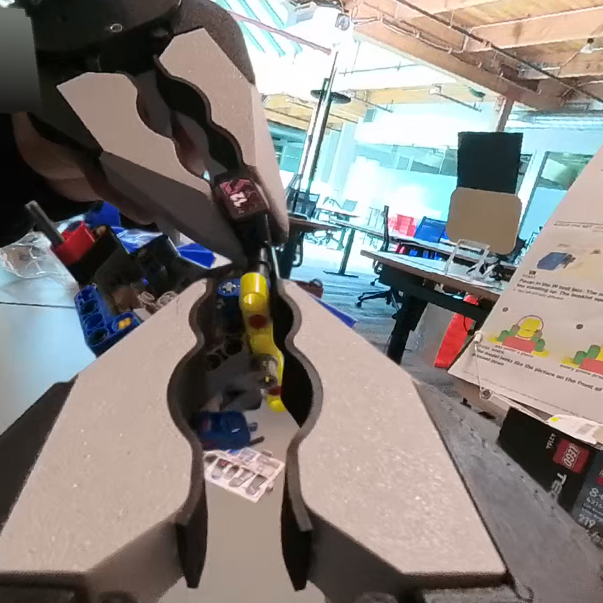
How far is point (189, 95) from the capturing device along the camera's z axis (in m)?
0.197

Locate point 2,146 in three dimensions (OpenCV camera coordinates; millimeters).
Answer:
(-163, -83, 263)

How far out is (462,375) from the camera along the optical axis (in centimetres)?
62.3

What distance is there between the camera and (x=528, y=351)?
596mm

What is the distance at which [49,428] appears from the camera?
7.8 centimetres

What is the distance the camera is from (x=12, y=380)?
53.1 cm

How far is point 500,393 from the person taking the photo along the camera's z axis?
58.3cm

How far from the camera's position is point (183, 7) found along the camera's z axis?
0.711ft

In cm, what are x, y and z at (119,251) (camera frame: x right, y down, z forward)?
(-6.5, -1.7, 17.4)

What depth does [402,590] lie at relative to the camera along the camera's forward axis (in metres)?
0.062

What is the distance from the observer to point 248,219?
0.164m
